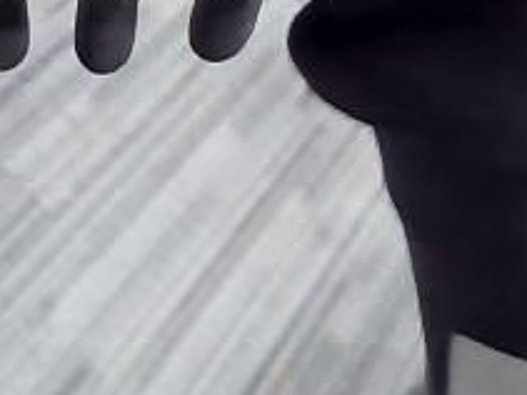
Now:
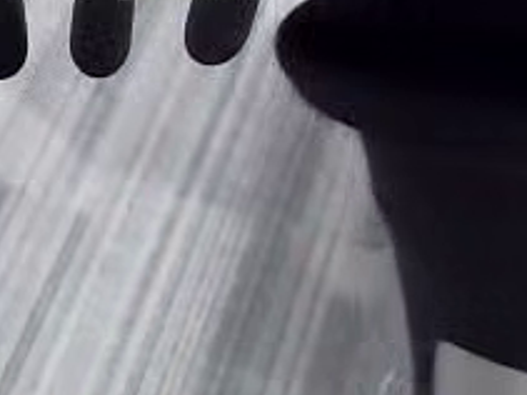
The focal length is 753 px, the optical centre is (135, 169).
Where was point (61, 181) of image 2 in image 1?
[135, 377]
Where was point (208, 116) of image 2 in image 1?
[262, 354]
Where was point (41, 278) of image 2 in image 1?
out of view
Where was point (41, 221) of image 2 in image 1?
out of view
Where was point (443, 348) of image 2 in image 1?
on the gripper
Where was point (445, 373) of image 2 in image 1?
on the gripper
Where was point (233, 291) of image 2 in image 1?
out of view
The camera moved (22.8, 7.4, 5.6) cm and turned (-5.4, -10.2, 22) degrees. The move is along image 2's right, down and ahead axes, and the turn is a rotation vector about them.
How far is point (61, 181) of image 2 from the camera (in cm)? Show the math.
Match in image 1: (135, 377)
Lens distortion: small
Corrected for the turn = (135, 377) rotated by (5.4, 10.2, -22) degrees = (331, 267)
Disparity in x = 331 - 61 = 270 px
Pixels from centre = 331 - 135 = 196 px
Depth = (focal length * move right - pixels from centre * move ahead) / disparity = (753 * 22.8 - 196 * 5.6) / 270 = (17168.4 - 1097.6) / 270 = 16070.8 / 270 = 59.5 cm
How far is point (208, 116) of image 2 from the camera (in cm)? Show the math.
Match in image 1: (262, 354)
Lens distortion: small
Corrected for the turn = (262, 354) rotated by (5.4, 10.2, -22) degrees = (450, 201)
Disparity in x = 450 - 208 = 242 px
Pixels from centre = 450 - 135 = 315 px
Depth = (focal length * move right - pixels from centre * move ahead) / disparity = (753 * 22.8 - 315 * 5.6) / 242 = (17168.4 - 1764) / 242 = 15404.4 / 242 = 63.7 cm
